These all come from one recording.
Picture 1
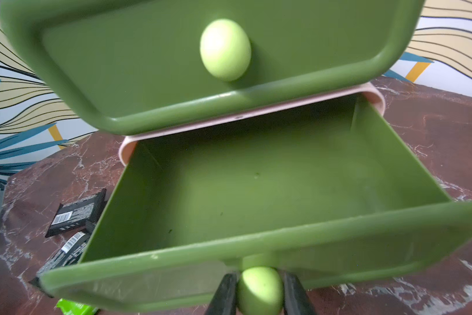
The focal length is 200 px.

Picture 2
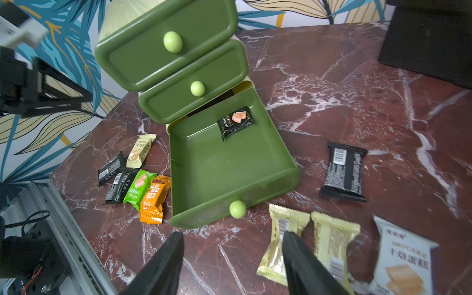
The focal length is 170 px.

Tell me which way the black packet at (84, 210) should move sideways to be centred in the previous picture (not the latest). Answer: right
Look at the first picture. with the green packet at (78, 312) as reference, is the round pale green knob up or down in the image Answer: up
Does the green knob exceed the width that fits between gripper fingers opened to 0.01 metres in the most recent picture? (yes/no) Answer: yes
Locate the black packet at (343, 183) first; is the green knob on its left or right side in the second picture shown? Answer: left
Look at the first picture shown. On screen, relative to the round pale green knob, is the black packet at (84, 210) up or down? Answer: down
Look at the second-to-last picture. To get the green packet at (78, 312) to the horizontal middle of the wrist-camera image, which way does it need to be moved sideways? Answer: right
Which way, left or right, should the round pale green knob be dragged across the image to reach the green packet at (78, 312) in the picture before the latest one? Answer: left
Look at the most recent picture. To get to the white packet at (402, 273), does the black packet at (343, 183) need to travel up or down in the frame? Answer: down
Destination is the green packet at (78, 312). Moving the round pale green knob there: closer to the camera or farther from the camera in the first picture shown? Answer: farther
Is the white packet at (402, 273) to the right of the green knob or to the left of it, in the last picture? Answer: right
